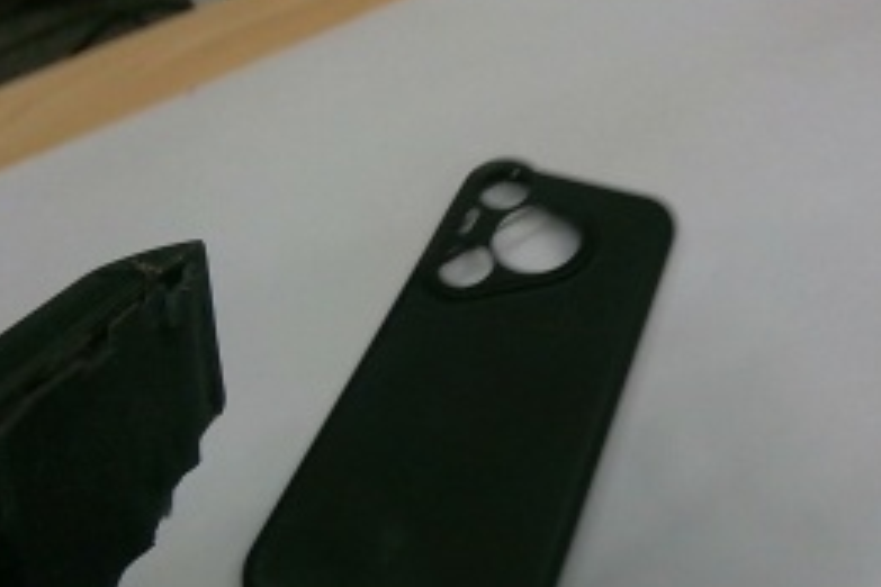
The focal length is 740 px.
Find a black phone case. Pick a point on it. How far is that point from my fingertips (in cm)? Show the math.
Where the fingertips would meet: at (572, 295), depth ≈ 11.4 cm
Black phone case: at (470, 413), depth ≈ 20.8 cm
Ahead = object depth - fingertip depth = 20.8 - 11.4 = 9.4 cm
Right of the fingertips ≈ -2.1 cm
Down from the fingertips ≈ 4.0 cm
Total distance = √(ahead² + right² + down²) = √(9.4² + (-2.1)² + 4.0²) = 10.4 cm
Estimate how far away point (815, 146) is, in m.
0.277
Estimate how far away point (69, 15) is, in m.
1.528
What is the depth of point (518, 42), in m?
0.330
